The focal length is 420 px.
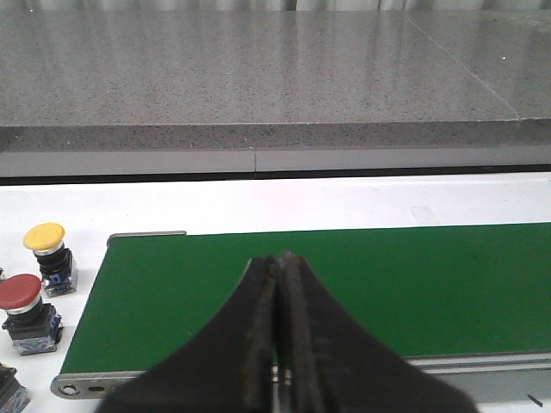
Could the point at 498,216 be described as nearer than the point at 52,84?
Yes

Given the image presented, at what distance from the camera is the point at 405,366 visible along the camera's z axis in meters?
0.07

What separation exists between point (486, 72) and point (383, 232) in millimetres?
481

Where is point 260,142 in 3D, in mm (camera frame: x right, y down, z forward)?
(-23, -64, 600)

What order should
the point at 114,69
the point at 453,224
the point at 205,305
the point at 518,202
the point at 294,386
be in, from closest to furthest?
the point at 294,386, the point at 205,305, the point at 453,224, the point at 518,202, the point at 114,69

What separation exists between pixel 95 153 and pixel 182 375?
597 millimetres

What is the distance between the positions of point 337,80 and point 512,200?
32.6cm

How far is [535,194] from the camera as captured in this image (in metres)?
0.62

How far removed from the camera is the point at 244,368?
0.06 metres

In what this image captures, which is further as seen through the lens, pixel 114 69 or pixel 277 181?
pixel 114 69

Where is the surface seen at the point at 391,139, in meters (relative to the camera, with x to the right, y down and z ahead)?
(0.166, -0.068, 0.609)

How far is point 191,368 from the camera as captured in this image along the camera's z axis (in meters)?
0.06

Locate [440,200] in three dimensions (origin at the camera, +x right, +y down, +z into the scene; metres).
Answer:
(0.234, 0.019, 0.605)

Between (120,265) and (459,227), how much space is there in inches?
13.65

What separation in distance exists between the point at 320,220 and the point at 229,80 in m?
0.30

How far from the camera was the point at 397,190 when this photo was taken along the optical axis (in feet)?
2.05

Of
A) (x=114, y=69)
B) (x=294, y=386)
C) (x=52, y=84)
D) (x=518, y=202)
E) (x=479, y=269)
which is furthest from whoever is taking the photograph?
(x=114, y=69)

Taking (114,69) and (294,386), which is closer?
(294,386)

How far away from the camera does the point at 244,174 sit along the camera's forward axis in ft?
2.10

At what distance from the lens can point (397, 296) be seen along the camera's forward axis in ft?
1.22

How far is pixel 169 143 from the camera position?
1.945 ft

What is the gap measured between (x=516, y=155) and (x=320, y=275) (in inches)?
17.05

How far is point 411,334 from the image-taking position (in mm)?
343
